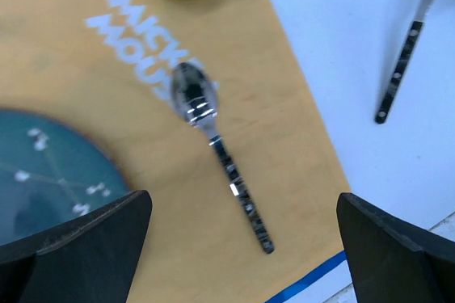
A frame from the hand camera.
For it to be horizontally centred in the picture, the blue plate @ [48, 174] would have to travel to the right.
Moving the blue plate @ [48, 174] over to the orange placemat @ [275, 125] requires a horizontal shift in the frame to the right.
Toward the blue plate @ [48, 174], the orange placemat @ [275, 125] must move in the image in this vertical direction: down.
